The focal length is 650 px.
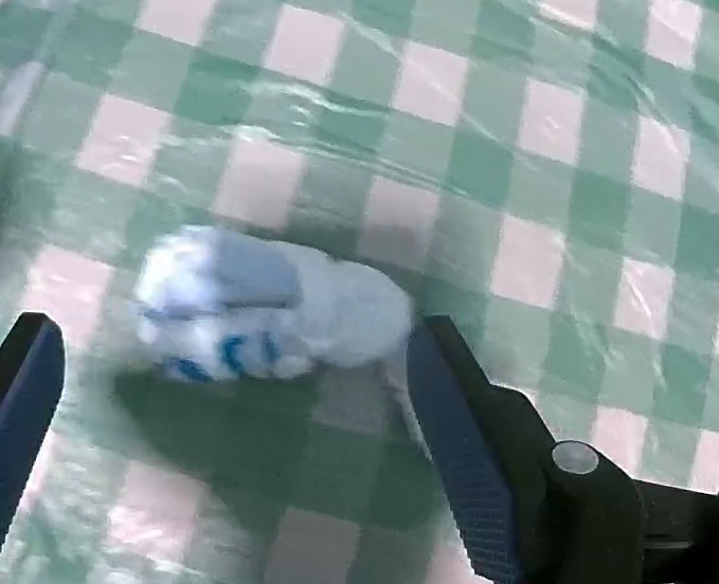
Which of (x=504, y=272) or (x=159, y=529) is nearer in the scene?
(x=159, y=529)

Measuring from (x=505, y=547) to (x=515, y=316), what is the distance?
0.201 meters

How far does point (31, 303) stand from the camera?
0.762ft

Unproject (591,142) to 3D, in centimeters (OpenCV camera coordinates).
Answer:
(11.0, -6.5, 28.8)

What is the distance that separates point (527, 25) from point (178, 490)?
0.256 metres

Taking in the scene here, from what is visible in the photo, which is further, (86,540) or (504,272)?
(504,272)

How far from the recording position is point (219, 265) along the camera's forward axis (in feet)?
0.685

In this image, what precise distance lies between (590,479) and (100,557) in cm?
20.1

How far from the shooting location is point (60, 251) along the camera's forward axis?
0.783ft

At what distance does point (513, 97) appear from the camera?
286 millimetres

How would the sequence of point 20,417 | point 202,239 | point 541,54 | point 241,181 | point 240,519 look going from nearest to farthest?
point 20,417
point 202,239
point 240,519
point 241,181
point 541,54

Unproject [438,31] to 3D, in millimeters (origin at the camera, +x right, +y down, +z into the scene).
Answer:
(40, -118, 285)

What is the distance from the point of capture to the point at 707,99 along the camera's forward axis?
294 millimetres

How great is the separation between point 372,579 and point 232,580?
0.052m

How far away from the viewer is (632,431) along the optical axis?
26.7 centimetres

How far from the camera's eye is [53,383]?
10.6cm

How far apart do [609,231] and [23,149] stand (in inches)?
10.11

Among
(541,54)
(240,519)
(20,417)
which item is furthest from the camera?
(541,54)

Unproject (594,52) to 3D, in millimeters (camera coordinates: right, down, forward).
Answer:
(119, -110, 291)

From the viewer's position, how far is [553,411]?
0.870 ft

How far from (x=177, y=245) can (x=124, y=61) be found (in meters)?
0.104

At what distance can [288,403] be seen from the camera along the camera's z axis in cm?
24.9
